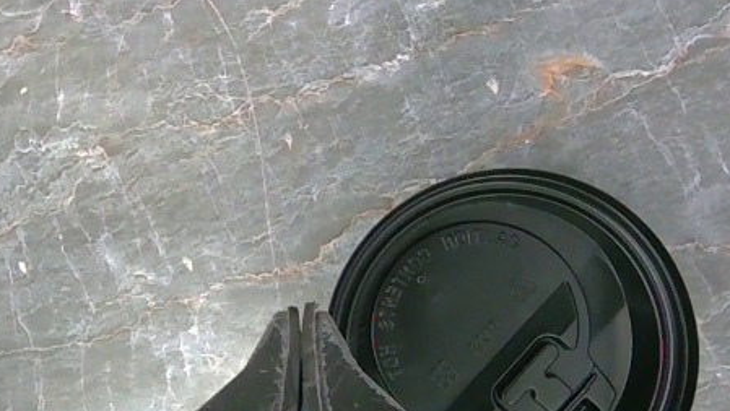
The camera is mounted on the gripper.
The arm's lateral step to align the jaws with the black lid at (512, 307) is five centimetres to the right.
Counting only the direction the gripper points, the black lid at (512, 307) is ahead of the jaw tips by two centimetres.
